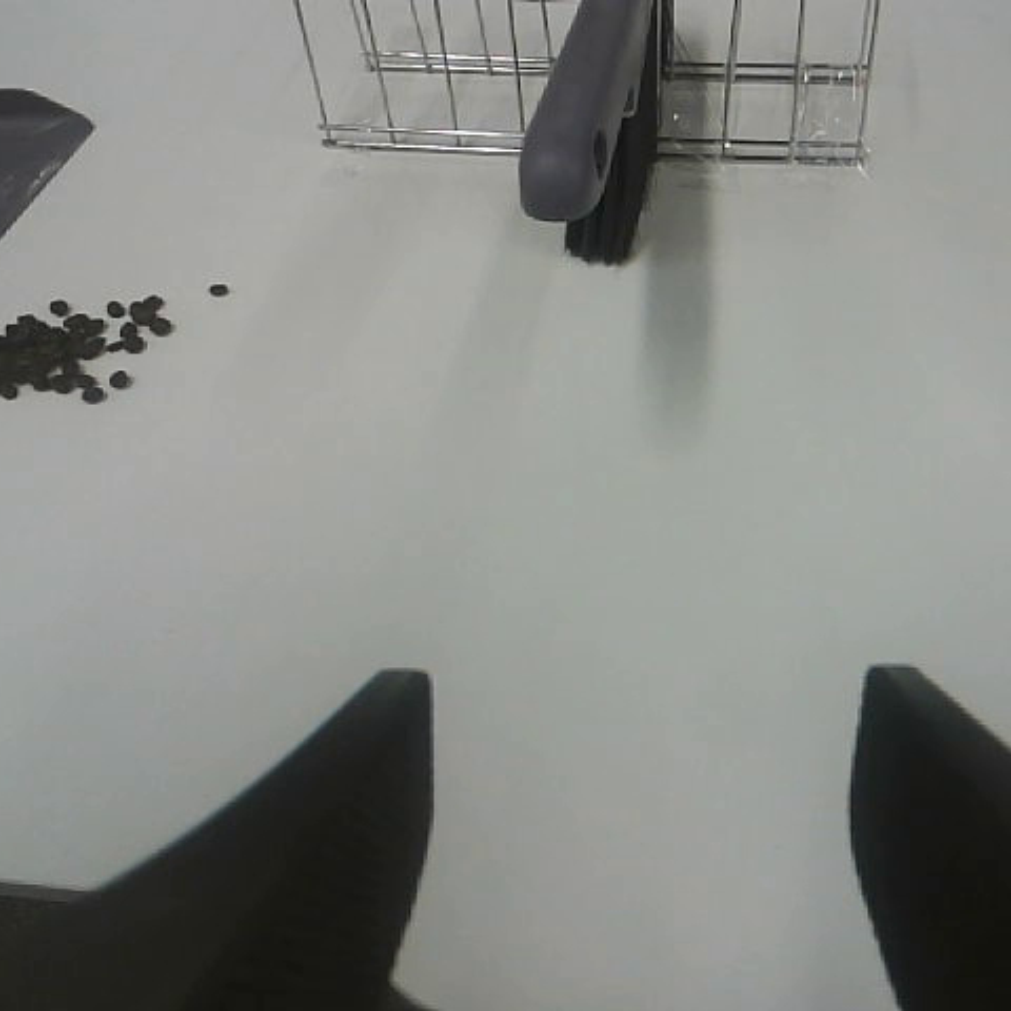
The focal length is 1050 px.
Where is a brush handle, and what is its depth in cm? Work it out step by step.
Pixel: (586, 104)
Edges: (545, 92), (622, 119)
Apparent span = √((622 - 545)² + (119 - 92)²) = 82 px
Physical span ≈ 2.9 cm
Depth = focal length × physical span / apparent span = 1050 × 2.9 / 82 = 37.1 cm
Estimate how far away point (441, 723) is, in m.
0.367
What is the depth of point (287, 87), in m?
0.622
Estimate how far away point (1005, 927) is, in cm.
8.0
